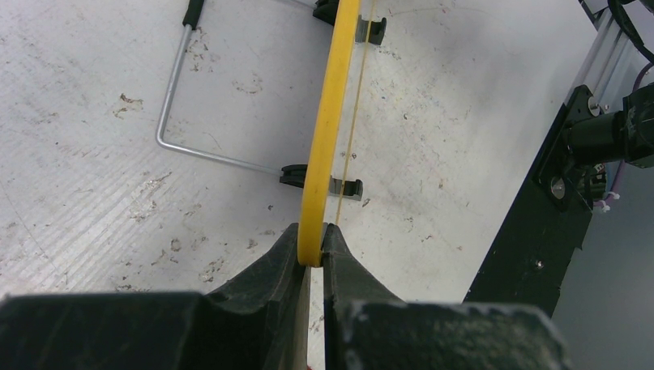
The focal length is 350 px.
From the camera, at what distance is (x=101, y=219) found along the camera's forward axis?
232mm

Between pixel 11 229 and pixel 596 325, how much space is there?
0.63m

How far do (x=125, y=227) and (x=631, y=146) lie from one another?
50.9 cm

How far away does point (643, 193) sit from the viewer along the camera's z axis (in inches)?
22.03

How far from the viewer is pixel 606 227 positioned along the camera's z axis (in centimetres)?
50.2

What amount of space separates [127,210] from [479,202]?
34.5cm

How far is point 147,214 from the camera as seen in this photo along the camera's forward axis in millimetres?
245

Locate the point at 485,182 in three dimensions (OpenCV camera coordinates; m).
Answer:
(0.182, -0.003, 0.401)

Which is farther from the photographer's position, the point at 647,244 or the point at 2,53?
the point at 647,244

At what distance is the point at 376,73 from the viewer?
34.9cm

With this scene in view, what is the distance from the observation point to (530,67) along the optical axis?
465 millimetres

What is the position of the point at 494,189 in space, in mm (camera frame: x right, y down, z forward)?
(196, 5, 408)

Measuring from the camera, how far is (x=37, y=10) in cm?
23.1

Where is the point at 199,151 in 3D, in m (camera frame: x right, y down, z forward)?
(-0.096, -0.025, 0.264)

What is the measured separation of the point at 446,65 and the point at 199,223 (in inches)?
12.22

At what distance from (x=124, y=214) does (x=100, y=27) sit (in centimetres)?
13.2

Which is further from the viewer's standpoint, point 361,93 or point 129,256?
point 361,93

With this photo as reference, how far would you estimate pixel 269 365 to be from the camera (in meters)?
0.06

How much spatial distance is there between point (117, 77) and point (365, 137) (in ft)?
0.68

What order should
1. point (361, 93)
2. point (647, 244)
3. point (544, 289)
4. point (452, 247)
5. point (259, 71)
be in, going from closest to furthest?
point (259, 71) < point (361, 93) < point (452, 247) < point (544, 289) < point (647, 244)

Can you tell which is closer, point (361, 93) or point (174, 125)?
point (174, 125)

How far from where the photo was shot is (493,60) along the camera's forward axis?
432 mm

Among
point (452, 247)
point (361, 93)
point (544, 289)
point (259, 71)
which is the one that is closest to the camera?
point (259, 71)
